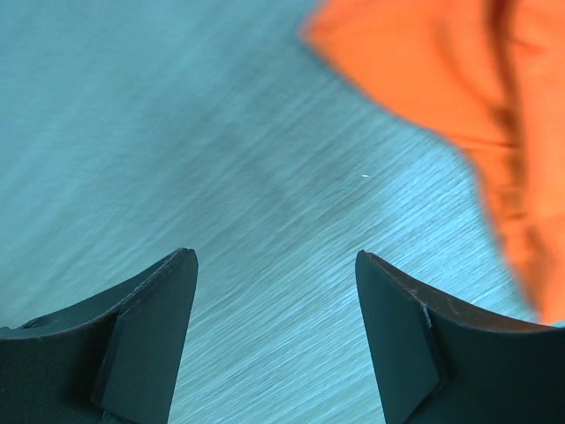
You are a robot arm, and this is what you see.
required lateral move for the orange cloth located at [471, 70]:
Right.
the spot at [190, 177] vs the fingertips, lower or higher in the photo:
Higher.
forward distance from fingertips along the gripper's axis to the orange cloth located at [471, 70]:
9.5 cm.
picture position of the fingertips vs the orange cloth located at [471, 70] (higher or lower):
Lower.
